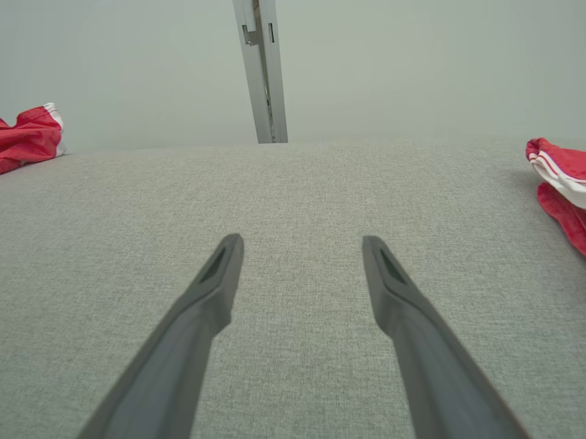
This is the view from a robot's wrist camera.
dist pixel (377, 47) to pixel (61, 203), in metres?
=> 0.610
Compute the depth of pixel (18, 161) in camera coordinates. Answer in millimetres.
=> 465
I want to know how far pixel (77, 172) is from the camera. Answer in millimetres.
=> 403
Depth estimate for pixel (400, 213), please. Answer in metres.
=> 0.266
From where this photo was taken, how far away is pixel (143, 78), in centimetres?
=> 68.1
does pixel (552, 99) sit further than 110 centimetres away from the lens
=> No.
